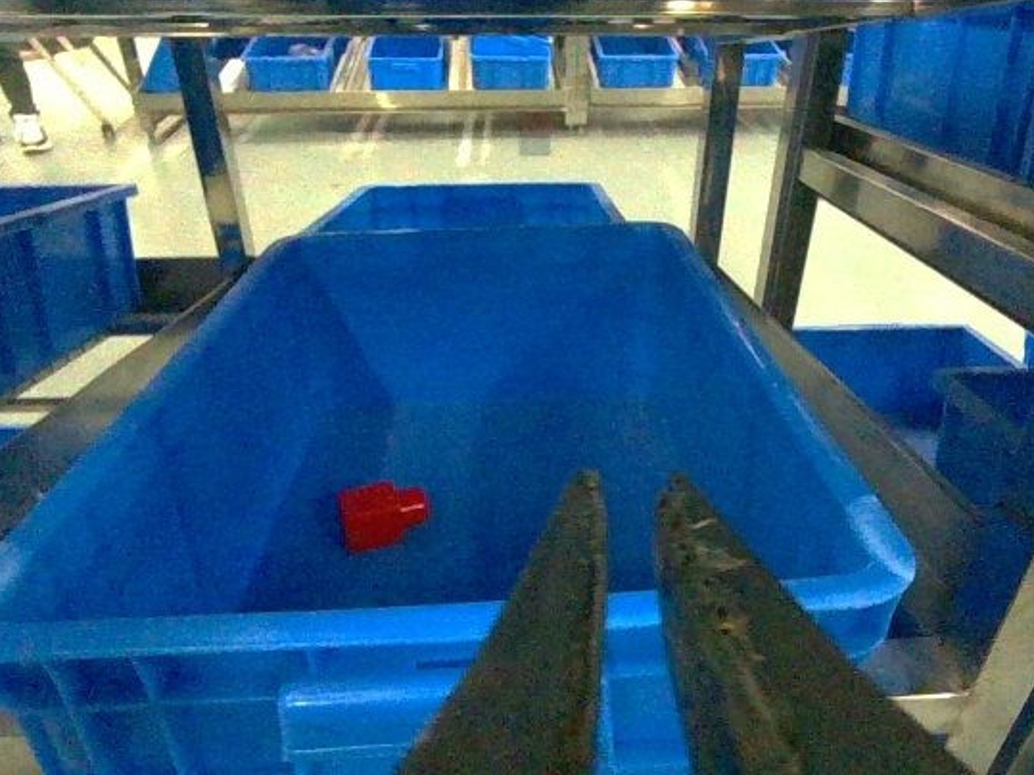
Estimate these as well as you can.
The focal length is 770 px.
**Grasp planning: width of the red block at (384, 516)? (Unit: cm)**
Approximately 6 cm.

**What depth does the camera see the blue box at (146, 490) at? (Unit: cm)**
Approximately 36 cm.

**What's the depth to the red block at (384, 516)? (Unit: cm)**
Approximately 52 cm.

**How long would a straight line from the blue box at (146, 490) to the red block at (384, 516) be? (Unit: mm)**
Approximately 184 mm.

